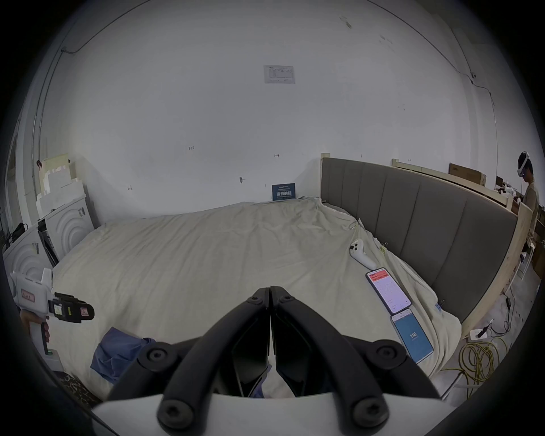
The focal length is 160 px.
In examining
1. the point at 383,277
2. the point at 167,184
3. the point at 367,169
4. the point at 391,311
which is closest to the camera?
the point at 391,311

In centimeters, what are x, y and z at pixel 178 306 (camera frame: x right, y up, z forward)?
(-26.7, -24.9, 36.4)

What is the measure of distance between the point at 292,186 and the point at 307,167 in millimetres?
183

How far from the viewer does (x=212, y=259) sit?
56.0 centimetres

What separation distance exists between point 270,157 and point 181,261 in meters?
0.891

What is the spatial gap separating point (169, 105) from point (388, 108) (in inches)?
74.00

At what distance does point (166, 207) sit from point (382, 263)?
1.409 metres

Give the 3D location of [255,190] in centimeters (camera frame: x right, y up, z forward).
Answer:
(-12.6, 21.1, 118.3)

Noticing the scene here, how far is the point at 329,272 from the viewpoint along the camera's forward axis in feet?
1.504

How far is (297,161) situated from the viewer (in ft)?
3.756

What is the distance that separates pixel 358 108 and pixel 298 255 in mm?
1319

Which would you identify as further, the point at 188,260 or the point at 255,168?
the point at 255,168

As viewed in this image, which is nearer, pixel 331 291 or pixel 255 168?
pixel 331 291

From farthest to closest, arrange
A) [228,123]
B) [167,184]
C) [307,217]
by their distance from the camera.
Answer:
[167,184], [228,123], [307,217]

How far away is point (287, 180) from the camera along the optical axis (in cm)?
118.9

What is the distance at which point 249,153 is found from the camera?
3.532 feet

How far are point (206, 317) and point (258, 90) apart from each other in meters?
1.286

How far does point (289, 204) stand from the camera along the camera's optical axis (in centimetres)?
105.4

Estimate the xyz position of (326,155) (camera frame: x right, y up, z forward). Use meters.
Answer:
(0.386, 0.449, 1.064)

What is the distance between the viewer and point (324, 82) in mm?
920

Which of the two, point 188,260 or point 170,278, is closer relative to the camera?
point 170,278

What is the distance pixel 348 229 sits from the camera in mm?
665

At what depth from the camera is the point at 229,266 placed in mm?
526
